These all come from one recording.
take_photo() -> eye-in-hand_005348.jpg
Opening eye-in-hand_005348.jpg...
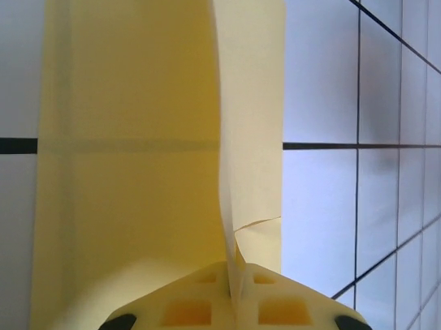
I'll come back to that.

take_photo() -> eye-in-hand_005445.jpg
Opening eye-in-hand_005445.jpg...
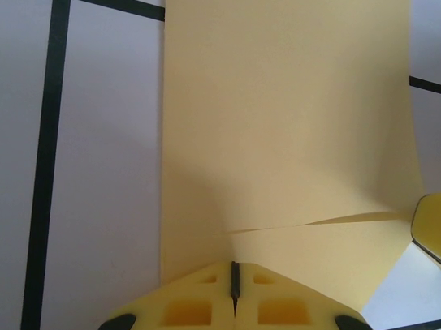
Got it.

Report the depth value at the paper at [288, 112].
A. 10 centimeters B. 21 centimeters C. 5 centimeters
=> A
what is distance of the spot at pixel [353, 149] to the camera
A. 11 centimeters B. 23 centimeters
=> A
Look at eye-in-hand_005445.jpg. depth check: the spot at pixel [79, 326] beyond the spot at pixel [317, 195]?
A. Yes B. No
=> B
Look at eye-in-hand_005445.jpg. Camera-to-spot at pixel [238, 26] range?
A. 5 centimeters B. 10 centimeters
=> B
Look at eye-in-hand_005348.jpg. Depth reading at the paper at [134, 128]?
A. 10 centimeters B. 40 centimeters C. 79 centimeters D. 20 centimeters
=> A
